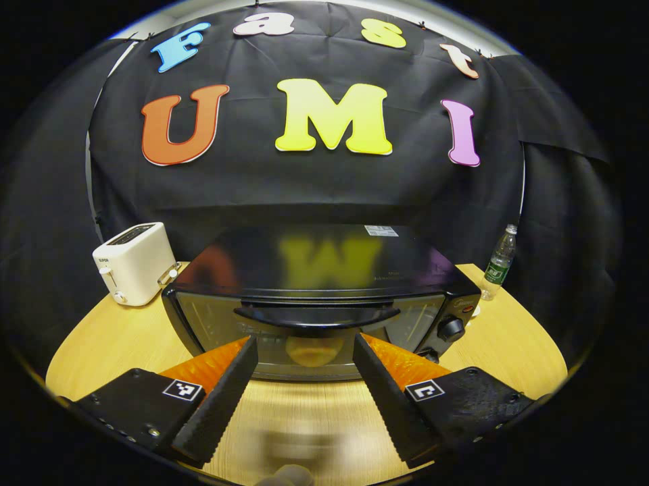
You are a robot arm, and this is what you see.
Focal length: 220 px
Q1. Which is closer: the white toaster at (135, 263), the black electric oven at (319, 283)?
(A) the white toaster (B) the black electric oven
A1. B

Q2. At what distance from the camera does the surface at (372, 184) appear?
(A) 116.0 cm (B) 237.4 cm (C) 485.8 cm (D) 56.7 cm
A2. D

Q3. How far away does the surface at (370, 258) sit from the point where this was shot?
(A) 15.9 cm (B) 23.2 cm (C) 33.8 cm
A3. B

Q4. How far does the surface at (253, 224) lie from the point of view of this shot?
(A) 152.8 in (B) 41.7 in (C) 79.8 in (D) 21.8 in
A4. D

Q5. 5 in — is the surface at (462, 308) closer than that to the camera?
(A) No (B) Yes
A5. A

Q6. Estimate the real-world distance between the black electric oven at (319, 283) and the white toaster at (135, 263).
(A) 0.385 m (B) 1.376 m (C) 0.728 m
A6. A

